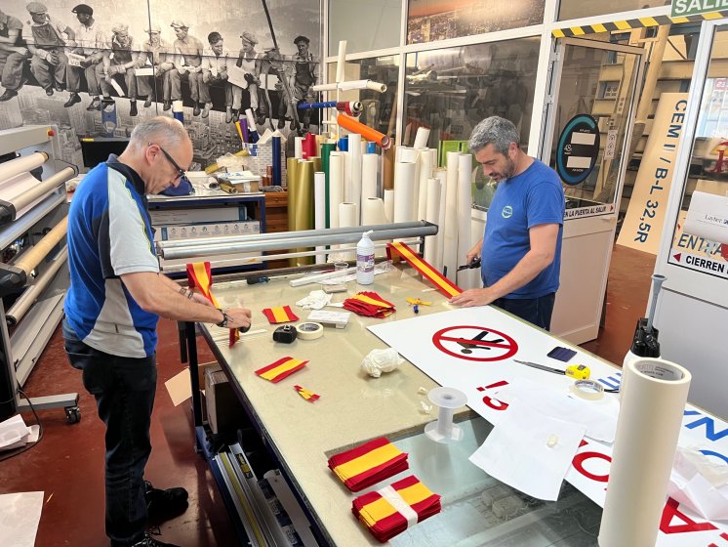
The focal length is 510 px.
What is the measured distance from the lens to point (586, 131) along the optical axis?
133 inches

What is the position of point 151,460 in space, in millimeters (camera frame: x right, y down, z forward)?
(-1032, 909, 2492)

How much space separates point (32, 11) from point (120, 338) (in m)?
4.40

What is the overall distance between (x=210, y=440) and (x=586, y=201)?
280cm

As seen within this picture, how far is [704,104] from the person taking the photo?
84.6 inches

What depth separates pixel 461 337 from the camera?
70.1 inches

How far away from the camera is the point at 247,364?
1597mm

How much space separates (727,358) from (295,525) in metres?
1.89

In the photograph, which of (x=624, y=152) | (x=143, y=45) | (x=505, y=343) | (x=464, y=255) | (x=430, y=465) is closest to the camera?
(x=430, y=465)

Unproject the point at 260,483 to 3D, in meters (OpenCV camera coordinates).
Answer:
(-0.40, 0.81, 1.98)

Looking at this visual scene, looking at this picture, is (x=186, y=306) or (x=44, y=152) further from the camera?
(x=44, y=152)

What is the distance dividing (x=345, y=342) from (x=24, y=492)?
1.67 m

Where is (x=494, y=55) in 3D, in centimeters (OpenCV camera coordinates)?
(84, -141, 332)

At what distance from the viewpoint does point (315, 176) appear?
3486 millimetres

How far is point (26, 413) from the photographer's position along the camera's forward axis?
2.87 metres

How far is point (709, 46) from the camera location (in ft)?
6.85

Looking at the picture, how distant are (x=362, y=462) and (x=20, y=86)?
5164 mm

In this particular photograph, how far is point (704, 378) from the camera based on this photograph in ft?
7.41

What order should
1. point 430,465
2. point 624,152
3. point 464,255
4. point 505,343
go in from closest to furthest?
point 430,465 < point 505,343 < point 464,255 < point 624,152

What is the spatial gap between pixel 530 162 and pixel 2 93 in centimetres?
477

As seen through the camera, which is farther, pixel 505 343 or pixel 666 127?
pixel 666 127

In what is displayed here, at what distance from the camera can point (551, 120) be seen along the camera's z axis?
9.90 feet

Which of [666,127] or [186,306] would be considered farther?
[666,127]
